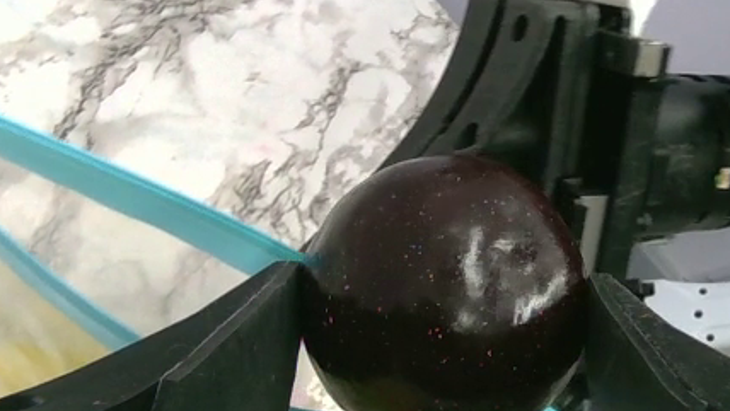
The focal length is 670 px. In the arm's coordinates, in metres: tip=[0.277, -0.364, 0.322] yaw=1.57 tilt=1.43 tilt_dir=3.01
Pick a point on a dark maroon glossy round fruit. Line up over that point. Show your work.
Dark maroon glossy round fruit: pixel (449, 302)
Spot straight below the gripper: (438, 290)
Error right in the image ≈ -0.013 m
Error up in the image ≈ -0.011 m
Image right, in the arm's axes = (cos(yaw), sin(yaw)) = (cos(1.57), sin(1.57)) = (0.001, 1.000)
Image up, in the arm's axes = (-sin(yaw), cos(yaw)) = (-1.000, 0.001)
Move = error right × image right + error up × image up = -0.013 × (0.001, 1.000) + (-0.011) × (-1.000, 0.001) = (0.011, -0.013) m
Goal = tip + move = (0.277, -0.364) + (0.011, -0.013) = (0.288, -0.377) m
Length of the move = √(0.011² + (-0.013)²) = 0.017 m
Lined up already (within 0.02 m)? 0.017 < 0.02, so yes
